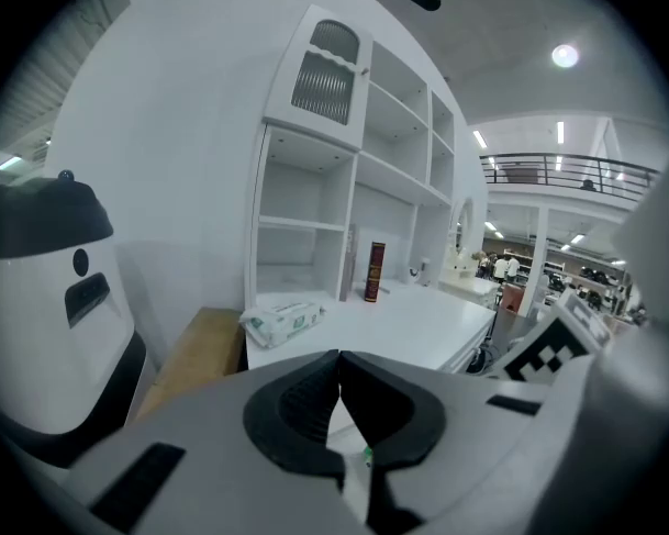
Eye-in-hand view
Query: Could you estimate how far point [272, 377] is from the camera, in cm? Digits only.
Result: 7.0
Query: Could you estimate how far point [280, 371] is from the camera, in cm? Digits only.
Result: 7.6
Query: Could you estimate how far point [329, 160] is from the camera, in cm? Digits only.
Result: 53.1
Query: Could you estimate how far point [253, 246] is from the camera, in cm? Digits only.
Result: 41.7
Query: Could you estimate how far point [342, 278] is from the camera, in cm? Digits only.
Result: 56.5
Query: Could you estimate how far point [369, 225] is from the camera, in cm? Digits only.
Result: 88.4
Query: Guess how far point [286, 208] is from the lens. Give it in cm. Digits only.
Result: 64.2
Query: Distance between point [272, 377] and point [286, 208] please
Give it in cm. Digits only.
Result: 66.5
